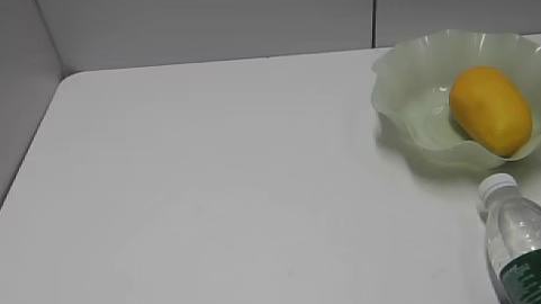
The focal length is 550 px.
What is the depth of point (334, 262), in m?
0.461
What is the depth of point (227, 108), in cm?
63.1
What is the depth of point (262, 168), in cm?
55.3
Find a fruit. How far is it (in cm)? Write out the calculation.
Location: (489, 107)
Endpoints: (468, 133), (516, 85)
Size in the image = √((516 - 468)² + (133 - 85)²) = 68 px
True size ≈ 6.4 cm
Depth = focal length · true size / size in the image = 550 · 6.4 / 68 = 51.8 cm
